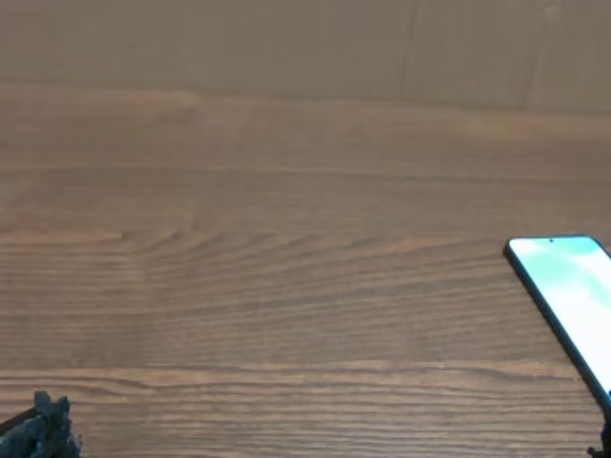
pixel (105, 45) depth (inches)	22.9
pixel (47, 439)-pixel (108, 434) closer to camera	pixel (47, 439)
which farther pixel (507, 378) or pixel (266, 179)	pixel (266, 179)
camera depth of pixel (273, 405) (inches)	11.3
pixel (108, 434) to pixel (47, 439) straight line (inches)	7.8
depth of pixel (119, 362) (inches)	12.0
